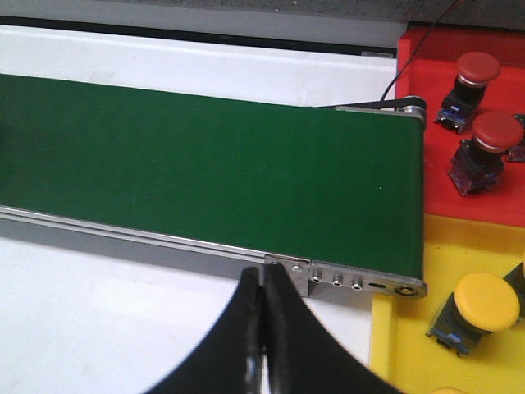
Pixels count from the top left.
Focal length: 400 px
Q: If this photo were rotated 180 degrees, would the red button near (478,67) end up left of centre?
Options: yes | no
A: yes
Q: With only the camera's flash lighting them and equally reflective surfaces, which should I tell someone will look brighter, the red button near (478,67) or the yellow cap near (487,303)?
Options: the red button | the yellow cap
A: the yellow cap
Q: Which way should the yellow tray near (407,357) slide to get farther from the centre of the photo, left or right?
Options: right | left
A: right
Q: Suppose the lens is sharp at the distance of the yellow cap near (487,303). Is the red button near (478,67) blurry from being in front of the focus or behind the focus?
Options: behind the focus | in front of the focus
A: behind the focus
